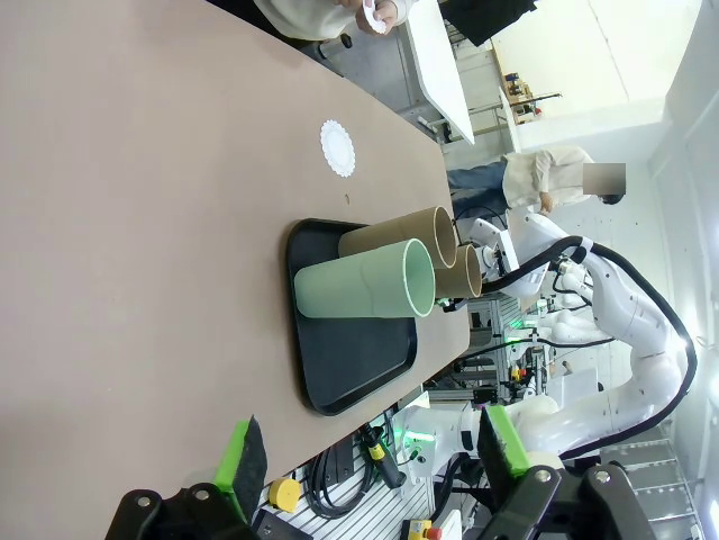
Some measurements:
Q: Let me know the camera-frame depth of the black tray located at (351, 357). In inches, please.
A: That's 23.3 in.
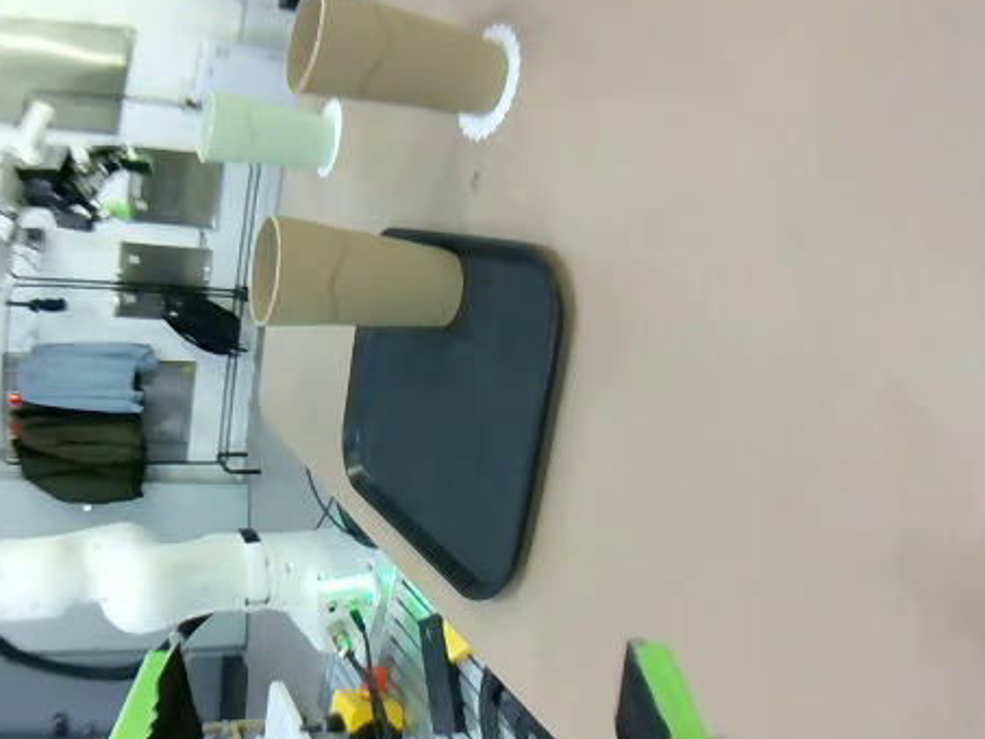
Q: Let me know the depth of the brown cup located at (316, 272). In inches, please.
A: That's 22.0 in.
